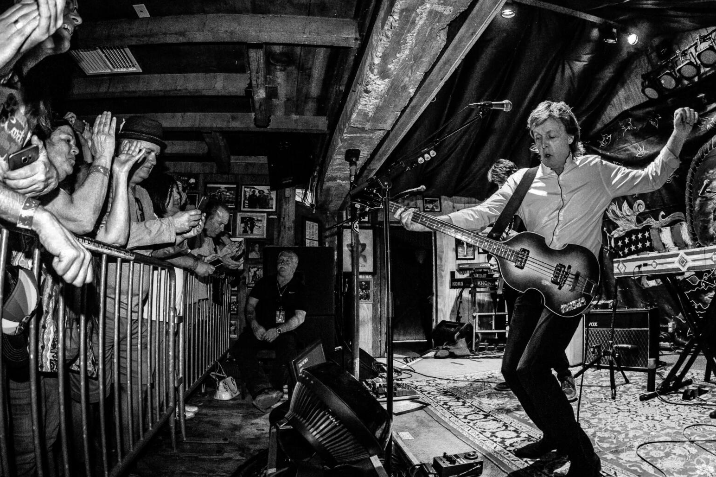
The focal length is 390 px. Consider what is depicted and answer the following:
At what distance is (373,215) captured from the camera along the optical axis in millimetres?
6665

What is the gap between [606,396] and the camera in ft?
12.0

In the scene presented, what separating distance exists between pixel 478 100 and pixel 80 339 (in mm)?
4408

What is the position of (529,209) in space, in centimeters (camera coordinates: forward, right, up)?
(248, 106, 18)

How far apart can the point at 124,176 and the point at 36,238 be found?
3.50 feet

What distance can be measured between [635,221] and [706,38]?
2.29 metres

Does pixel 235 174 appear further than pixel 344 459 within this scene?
Yes

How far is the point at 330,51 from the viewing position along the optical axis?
12.0ft

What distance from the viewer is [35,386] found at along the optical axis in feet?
4.01

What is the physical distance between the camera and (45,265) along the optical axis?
5.32 ft

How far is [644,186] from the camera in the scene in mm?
2261

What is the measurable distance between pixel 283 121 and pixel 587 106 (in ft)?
13.4

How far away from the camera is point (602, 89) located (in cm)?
519

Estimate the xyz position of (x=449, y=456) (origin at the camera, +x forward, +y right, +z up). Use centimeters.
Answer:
(208, 47, -112)

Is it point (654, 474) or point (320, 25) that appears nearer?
point (654, 474)

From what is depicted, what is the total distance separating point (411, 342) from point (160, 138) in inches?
249

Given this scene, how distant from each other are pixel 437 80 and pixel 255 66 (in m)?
1.61

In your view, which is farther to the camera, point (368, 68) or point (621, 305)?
point (621, 305)

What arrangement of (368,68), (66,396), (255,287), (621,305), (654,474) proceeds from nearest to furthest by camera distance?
(66,396)
(654,474)
(368,68)
(255,287)
(621,305)

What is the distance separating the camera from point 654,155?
16.5 feet

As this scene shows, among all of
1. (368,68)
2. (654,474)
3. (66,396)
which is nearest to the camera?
(66,396)

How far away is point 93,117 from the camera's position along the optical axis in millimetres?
5061

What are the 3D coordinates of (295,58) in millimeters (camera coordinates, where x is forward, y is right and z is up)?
(3768, -613, 1766)
